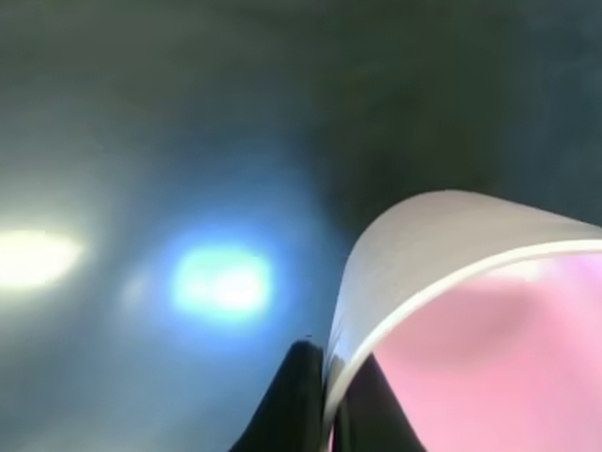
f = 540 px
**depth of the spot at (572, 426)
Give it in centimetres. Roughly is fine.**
13 centimetres from the camera.

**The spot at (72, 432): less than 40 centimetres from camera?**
Yes.

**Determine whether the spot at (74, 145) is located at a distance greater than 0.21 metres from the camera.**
No.

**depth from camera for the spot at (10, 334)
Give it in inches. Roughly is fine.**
7 inches or so.

